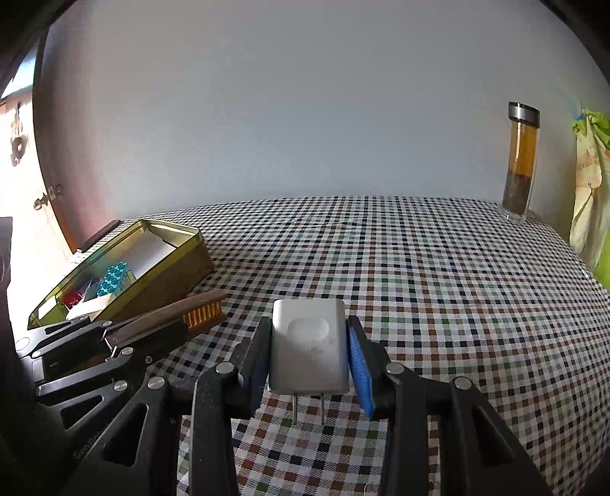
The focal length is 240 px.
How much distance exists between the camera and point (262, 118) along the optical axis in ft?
1.201

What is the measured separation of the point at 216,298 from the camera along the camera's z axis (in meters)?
0.166

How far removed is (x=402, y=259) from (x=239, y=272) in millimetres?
186

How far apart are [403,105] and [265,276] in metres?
0.354

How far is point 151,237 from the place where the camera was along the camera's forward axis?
330mm

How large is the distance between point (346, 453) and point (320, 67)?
0.481 meters

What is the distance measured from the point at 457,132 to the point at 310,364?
0.441m

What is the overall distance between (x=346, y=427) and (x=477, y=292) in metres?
0.184

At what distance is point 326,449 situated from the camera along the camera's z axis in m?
0.111

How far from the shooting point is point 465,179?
0.360 metres

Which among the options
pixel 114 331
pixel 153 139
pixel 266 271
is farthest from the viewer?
pixel 153 139

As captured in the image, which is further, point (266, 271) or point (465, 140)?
point (465, 140)

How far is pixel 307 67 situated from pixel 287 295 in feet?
1.217

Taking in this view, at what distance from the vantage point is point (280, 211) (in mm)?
398

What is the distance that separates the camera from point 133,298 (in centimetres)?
17.5

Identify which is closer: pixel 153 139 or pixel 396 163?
pixel 396 163

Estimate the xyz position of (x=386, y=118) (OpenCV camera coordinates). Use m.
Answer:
(0.132, -0.248, 0.331)

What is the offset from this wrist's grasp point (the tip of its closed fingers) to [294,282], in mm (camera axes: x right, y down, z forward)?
(-16, -18, 114)

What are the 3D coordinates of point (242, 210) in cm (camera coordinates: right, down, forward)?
(-12.5, -10.2, 42.7)

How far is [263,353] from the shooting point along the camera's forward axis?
0.096m

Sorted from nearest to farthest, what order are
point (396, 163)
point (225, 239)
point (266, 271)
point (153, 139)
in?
point (266, 271), point (225, 239), point (396, 163), point (153, 139)

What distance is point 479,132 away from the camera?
0.975 feet

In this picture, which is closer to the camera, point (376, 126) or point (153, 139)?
point (376, 126)

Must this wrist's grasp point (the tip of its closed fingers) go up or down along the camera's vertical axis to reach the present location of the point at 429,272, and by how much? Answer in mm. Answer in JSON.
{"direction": "up", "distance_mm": 27}

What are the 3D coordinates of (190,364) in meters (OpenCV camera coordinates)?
(-0.099, 0.084, 0.168)

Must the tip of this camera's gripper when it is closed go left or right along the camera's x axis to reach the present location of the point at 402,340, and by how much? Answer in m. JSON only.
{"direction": "right", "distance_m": 0.073}

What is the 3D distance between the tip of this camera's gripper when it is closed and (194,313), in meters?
0.084
